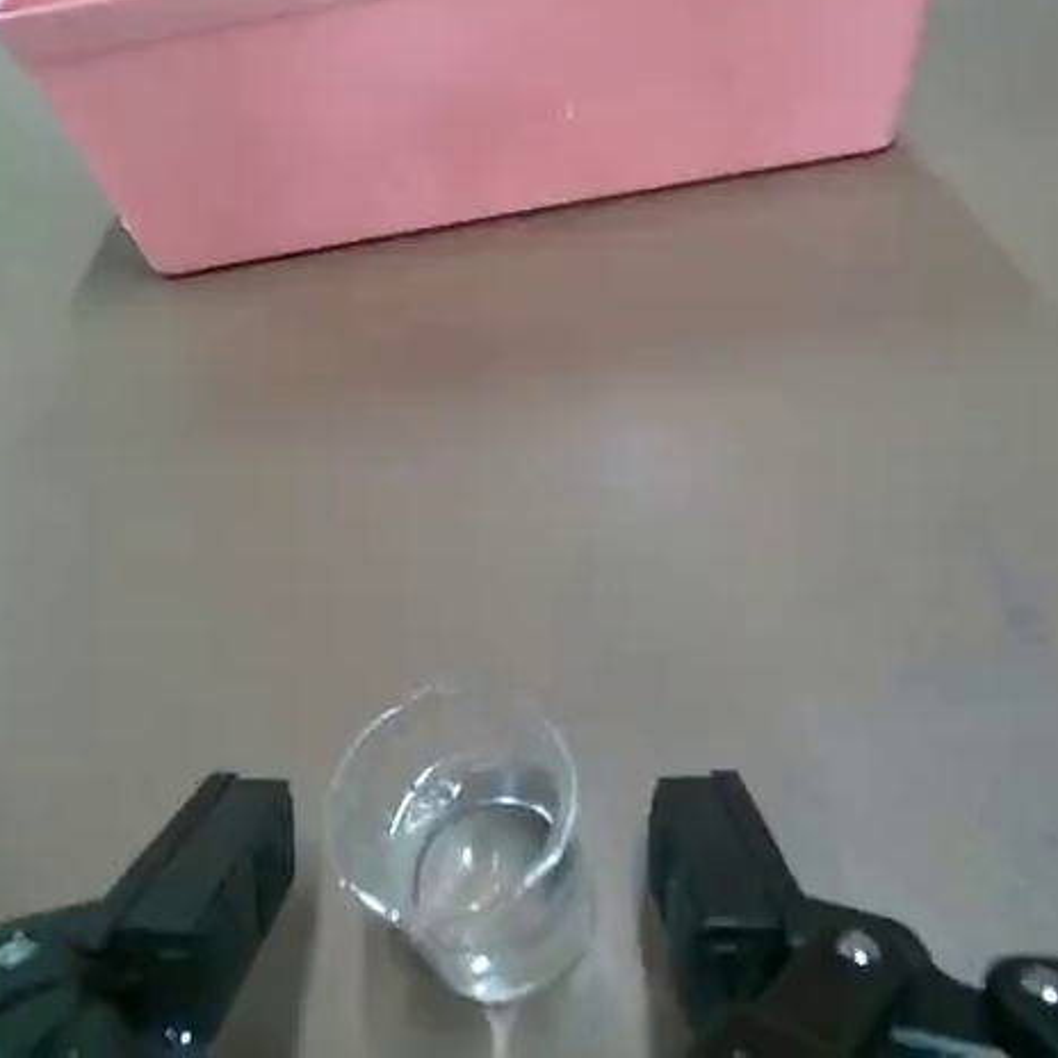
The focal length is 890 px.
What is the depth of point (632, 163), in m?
0.332
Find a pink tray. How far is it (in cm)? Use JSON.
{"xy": [265, 110], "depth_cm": 30.5}
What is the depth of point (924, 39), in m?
0.405
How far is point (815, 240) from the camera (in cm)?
30.5
